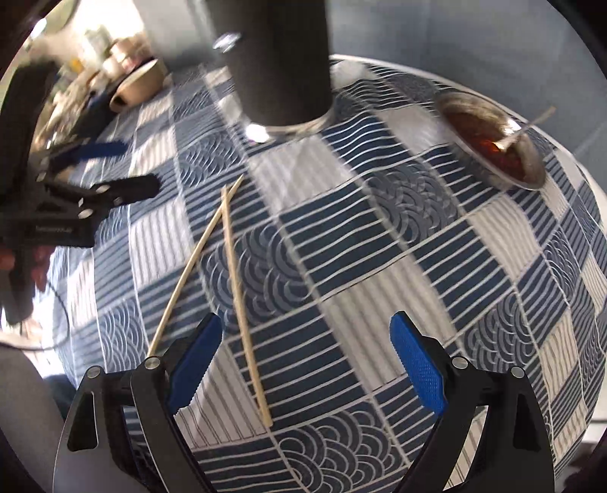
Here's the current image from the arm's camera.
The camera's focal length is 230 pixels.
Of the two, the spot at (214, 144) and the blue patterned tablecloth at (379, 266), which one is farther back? spot at (214, 144)
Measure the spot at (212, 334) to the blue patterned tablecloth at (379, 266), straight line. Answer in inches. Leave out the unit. 4.6
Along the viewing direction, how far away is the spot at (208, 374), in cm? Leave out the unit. 14.3
